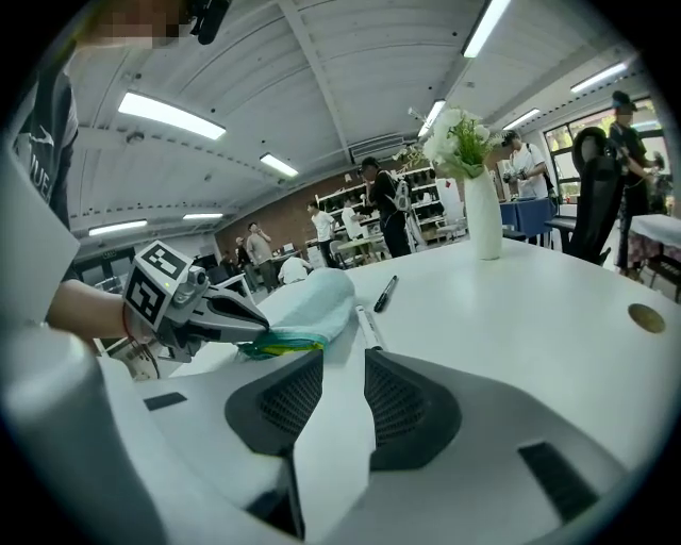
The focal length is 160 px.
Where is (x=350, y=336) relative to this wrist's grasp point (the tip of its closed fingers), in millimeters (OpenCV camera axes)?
(21, 37, 110)

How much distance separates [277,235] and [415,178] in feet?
13.713

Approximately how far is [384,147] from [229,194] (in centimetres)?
421.6

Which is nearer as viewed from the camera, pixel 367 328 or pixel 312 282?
pixel 367 328

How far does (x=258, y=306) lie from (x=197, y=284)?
0.341m

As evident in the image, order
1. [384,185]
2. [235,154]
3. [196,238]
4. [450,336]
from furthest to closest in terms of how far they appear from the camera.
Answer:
[196,238] → [235,154] → [384,185] → [450,336]

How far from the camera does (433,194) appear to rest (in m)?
3.449

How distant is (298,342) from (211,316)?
0.382 feet

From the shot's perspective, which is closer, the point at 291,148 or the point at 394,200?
the point at 394,200

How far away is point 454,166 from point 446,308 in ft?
0.948

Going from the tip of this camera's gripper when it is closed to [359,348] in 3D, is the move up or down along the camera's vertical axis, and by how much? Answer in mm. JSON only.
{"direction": "down", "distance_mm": 41}

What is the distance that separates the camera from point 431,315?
0.656 ft

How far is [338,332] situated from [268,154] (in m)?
3.104

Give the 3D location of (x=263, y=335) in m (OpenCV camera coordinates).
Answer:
(-0.109, 0.089, 0.206)

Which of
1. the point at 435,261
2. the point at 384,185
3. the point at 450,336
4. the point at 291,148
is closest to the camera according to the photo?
the point at 450,336

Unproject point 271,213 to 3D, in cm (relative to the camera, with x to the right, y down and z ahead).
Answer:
(-213.7, -184.8, 462.6)

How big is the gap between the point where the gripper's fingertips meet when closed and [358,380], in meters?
0.070

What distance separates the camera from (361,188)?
145.66 inches

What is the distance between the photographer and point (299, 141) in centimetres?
259.3

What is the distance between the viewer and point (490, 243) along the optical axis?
10.55 inches

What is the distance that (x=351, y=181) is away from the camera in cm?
386.1

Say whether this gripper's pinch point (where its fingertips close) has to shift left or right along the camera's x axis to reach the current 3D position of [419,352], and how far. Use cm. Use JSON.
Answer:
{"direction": "right", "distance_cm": 9.0}

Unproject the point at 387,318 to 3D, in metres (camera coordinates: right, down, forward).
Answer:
(0.070, 0.068, 0.229)

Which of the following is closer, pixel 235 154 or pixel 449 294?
pixel 449 294

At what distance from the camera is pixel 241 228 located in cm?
491.6

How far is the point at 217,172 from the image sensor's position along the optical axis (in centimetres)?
250.2

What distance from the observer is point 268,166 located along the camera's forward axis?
3.154 meters
